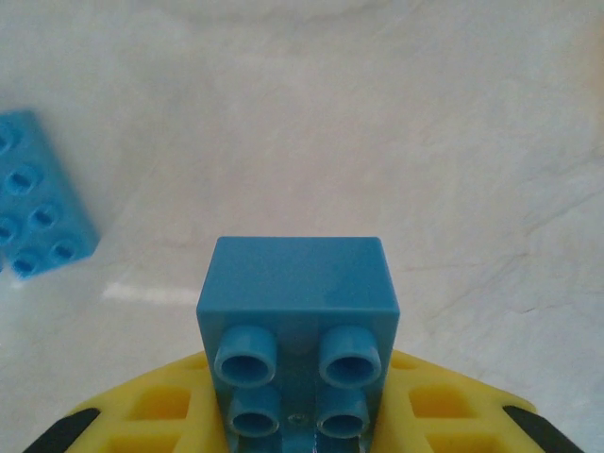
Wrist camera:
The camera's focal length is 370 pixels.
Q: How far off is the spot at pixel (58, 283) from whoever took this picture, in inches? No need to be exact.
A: 7 in
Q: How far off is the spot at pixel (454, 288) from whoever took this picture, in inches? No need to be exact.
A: 10 in
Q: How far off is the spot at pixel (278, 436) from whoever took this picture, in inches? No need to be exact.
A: 3 in
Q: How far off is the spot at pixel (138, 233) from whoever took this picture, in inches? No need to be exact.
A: 7 in
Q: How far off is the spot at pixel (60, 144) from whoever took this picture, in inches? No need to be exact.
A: 6 in
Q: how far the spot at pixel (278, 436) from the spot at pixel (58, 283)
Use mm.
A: 155 mm
